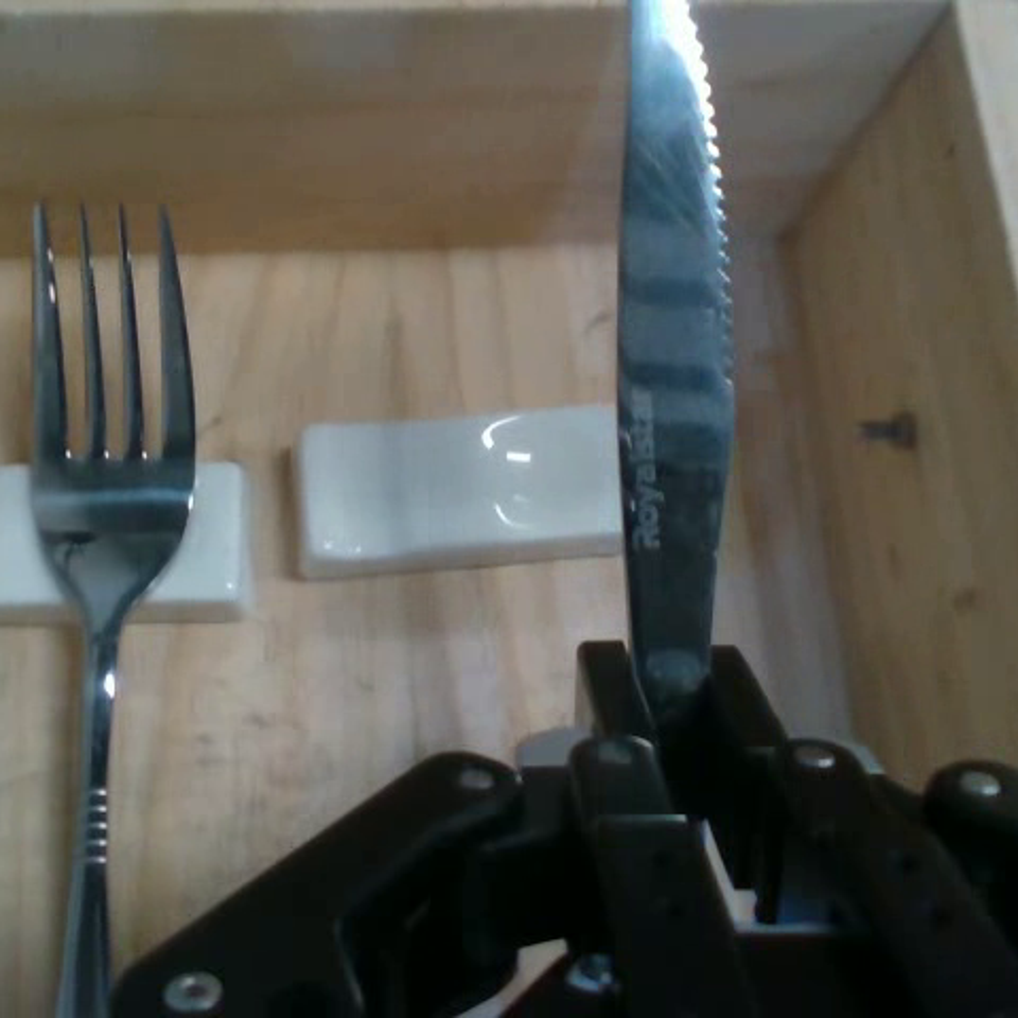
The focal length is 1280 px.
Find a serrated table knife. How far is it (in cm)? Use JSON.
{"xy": [671, 340], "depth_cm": 16.5}
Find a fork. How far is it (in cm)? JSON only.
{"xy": [109, 510], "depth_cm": 26.9}
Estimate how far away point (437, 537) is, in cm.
28.1
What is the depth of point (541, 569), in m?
0.294
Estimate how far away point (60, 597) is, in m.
0.270
